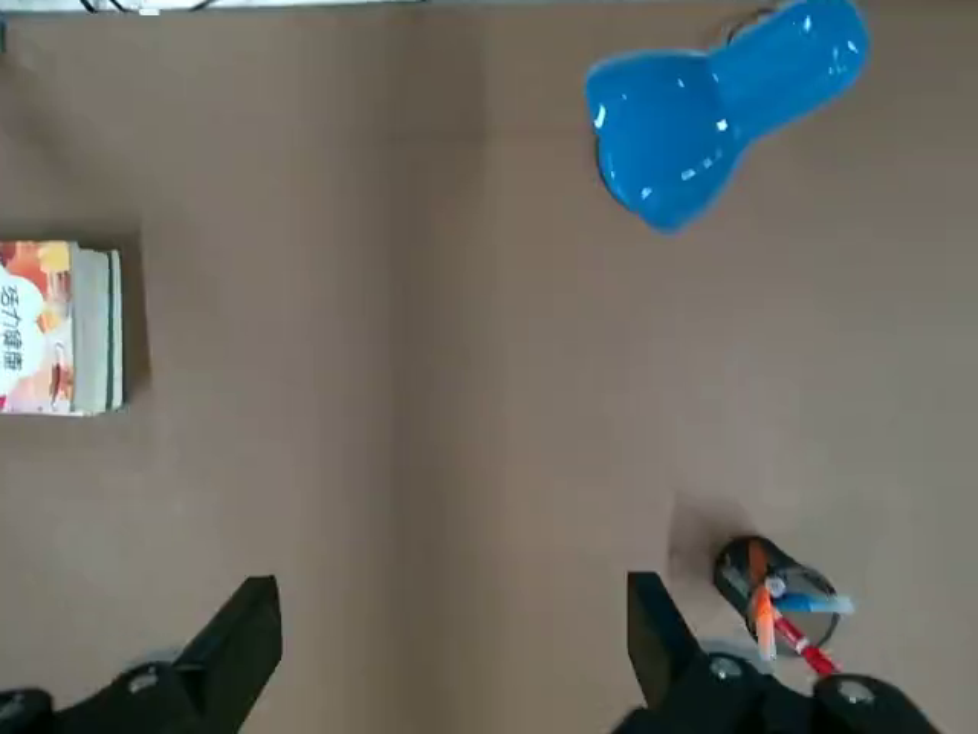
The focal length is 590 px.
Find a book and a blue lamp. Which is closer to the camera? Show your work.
Book: pixel (58, 286), depth ≈ 58.5 cm
Blue lamp: pixel (677, 115), depth ≈ 31.4 cm
Depths: 31.4 < 58.5
Closer to the camera: blue lamp
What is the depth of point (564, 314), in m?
0.635
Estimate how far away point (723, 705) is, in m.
0.086
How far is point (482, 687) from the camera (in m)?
0.664
